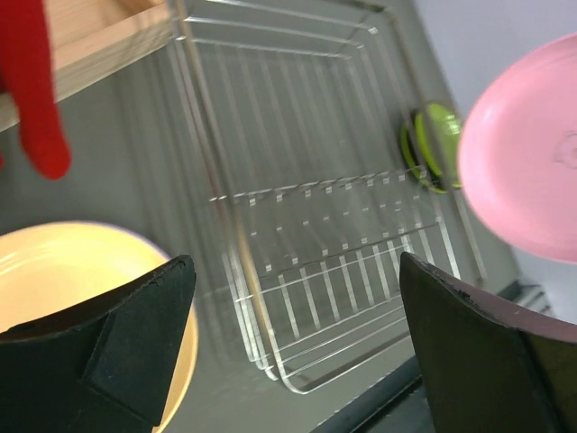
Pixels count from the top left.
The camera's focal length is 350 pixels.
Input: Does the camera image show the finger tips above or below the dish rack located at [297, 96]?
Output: below
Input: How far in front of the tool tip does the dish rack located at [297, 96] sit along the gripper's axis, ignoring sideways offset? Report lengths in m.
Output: 0.375m
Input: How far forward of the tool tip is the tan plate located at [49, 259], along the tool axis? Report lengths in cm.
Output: 7.8cm
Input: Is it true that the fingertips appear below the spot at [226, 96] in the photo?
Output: yes
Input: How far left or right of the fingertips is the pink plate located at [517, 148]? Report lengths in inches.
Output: right by 8.3in
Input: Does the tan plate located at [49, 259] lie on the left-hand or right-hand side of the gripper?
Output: left
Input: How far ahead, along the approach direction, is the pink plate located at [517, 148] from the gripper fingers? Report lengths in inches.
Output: 7.2in
